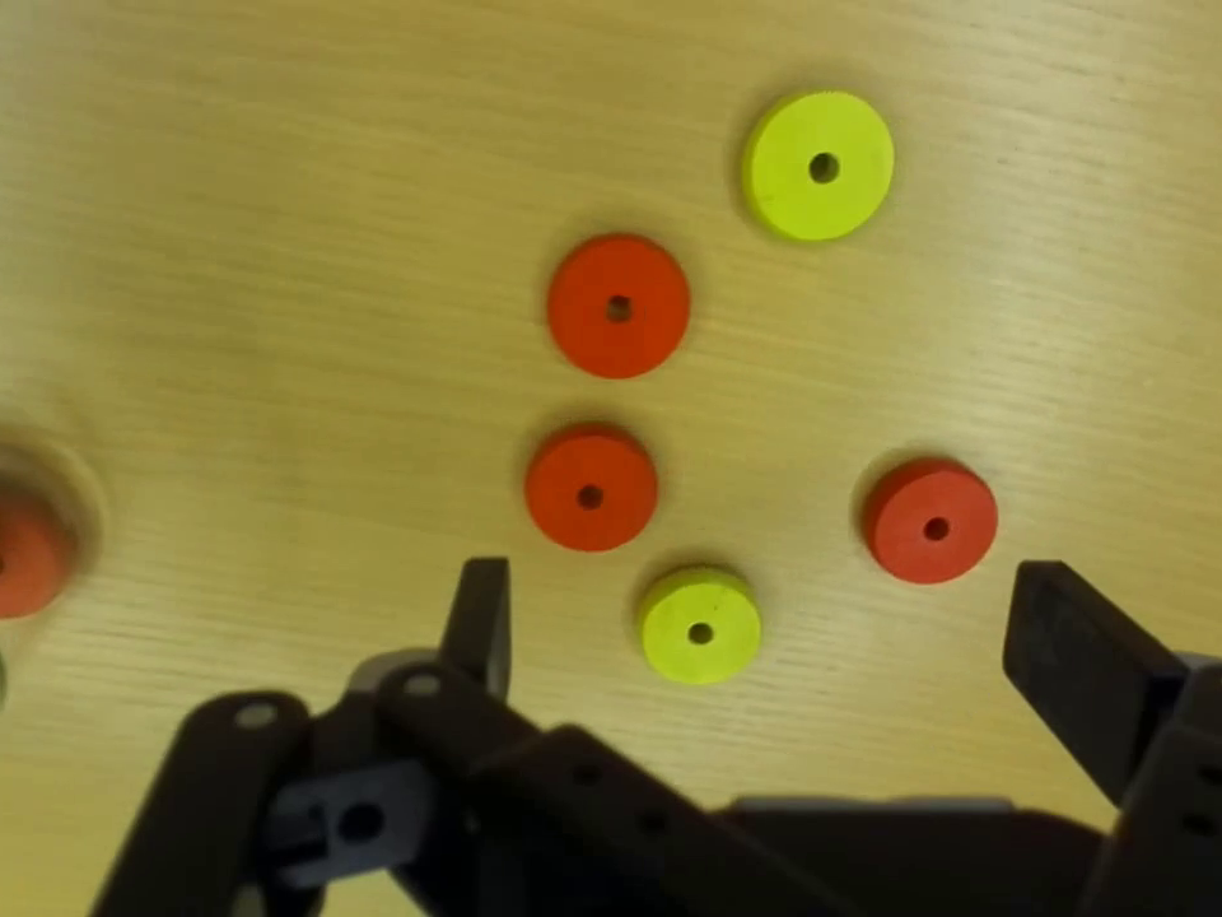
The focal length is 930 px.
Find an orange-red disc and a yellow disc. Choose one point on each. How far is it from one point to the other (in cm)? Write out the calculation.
Orange-red disc: at (591, 466), depth ≈ 25.6 cm
Yellow disc: at (702, 656), depth ≈ 28.1 cm
Offset across the image ≈ 6.6 cm
Depth offset = 28.1 - 25.6 = 2.5 cm
Total distance = sqrt(offset across the image^2 + depth offset^2) = sqrt(6.6^2 + 2.5^2) = 7.1 cm
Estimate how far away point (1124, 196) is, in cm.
24.4
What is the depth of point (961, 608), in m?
0.29
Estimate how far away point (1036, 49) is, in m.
0.23
